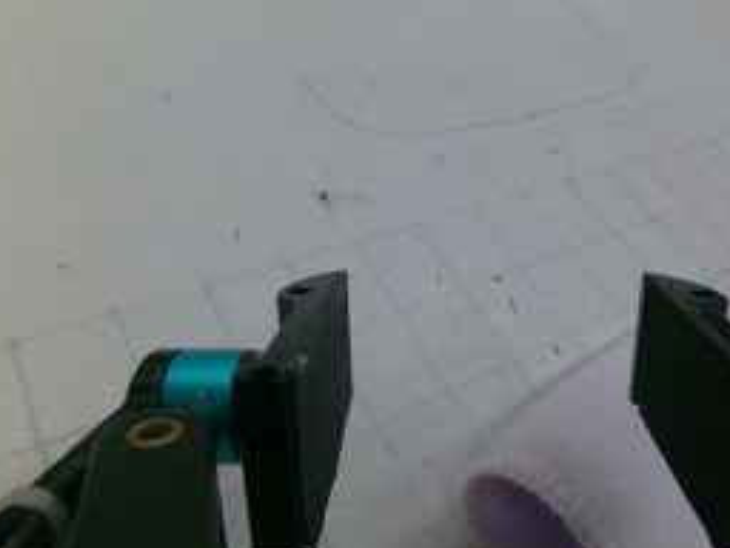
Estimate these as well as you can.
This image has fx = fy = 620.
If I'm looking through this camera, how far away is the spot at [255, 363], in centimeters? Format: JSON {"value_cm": 7.7}
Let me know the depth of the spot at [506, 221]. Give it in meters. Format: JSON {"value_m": 0.181}
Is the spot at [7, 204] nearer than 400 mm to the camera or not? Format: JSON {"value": true}
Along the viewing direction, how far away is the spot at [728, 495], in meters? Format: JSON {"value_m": 0.070}
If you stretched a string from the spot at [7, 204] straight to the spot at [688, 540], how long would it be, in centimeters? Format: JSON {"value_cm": 16.4}
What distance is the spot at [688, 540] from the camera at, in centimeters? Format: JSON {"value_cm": 10.4}
